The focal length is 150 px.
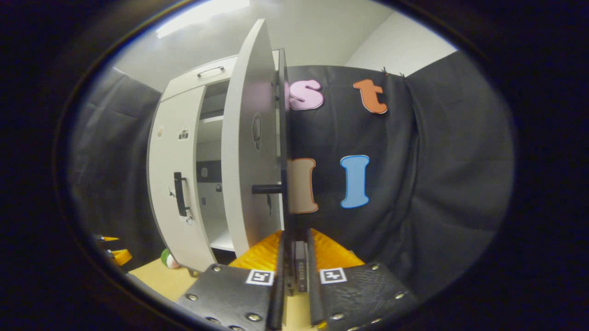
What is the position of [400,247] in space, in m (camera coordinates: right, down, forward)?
(0.710, 0.598, 0.669)

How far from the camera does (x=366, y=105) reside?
2.228 ft

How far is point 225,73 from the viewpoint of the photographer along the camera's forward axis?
334mm

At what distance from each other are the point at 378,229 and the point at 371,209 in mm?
182

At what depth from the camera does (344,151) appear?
2.257 ft

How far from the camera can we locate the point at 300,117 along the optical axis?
2.262ft

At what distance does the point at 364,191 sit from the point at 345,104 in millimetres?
526

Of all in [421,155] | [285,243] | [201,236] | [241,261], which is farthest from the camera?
[421,155]

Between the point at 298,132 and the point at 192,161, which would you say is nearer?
the point at 192,161

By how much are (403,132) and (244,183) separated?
2.965ft

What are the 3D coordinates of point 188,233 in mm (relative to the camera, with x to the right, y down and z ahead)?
(-327, 222, 320)

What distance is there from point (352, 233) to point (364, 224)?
0.087 meters

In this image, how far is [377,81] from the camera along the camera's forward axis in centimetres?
68.2

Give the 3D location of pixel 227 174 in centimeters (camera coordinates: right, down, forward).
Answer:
(-5.1, 0.5, 10.2)

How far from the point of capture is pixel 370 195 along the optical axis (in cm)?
69.4

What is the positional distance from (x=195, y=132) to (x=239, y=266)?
1.314 feet

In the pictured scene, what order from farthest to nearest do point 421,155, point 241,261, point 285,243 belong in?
1. point 421,155
2. point 285,243
3. point 241,261

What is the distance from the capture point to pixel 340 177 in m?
0.694

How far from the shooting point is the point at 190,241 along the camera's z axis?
32.0cm

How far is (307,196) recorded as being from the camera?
2.306ft

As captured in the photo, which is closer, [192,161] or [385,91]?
[192,161]

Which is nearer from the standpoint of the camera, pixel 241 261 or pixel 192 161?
pixel 241 261

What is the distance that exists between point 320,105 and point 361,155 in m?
0.358
